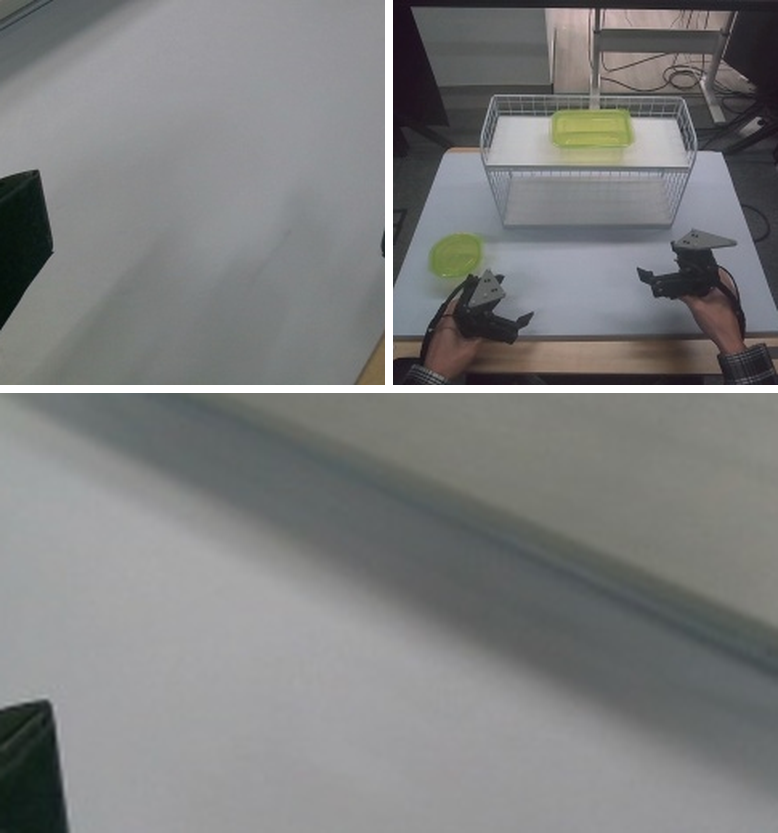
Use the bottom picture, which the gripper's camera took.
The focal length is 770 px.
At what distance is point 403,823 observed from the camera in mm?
202

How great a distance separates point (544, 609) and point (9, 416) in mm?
255

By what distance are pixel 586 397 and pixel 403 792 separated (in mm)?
176

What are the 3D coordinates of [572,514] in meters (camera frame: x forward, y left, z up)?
(0.258, -0.060, 0.032)

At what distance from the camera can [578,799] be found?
0.673 ft

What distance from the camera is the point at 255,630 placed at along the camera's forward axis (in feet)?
0.824

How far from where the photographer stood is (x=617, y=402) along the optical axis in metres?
0.301

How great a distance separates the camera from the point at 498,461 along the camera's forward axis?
27.9cm

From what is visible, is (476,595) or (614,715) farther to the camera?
(476,595)

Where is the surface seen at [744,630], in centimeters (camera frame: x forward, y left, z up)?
(22.8, -10.4, -0.6)

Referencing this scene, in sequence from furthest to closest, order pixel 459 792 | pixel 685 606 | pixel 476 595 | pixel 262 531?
pixel 262 531, pixel 476 595, pixel 685 606, pixel 459 792

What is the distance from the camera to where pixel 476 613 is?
251 millimetres

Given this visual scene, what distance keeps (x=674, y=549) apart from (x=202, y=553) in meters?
0.160

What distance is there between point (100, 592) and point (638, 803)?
7.50 inches

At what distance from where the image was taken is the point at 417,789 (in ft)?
0.687

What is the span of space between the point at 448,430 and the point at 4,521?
0.574ft

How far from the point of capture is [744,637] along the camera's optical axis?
0.752 feet

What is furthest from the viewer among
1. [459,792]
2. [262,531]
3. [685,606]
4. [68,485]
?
[68,485]

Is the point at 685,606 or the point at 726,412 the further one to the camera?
the point at 726,412

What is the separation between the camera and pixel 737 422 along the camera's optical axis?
0.943ft

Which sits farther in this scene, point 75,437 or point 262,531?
point 75,437

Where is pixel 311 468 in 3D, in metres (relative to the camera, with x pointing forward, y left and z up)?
(0.305, 0.031, 0.056)

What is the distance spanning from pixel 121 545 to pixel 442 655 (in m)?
0.130
